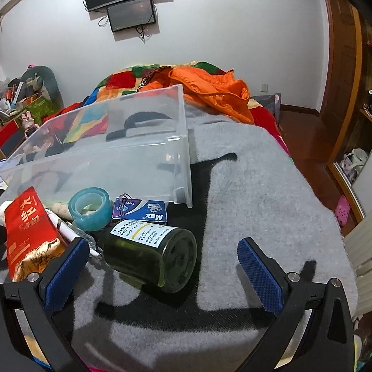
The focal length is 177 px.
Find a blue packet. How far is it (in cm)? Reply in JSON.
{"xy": [143, 212], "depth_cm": 15.6}
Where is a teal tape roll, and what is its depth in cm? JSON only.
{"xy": [90, 209], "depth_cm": 14.9}
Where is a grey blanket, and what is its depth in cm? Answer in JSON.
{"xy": [266, 200], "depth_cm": 15.4}
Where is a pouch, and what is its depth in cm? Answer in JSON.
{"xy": [28, 229], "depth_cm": 12.0}
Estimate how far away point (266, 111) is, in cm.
57.7
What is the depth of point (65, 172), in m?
0.16
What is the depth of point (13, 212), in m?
0.14
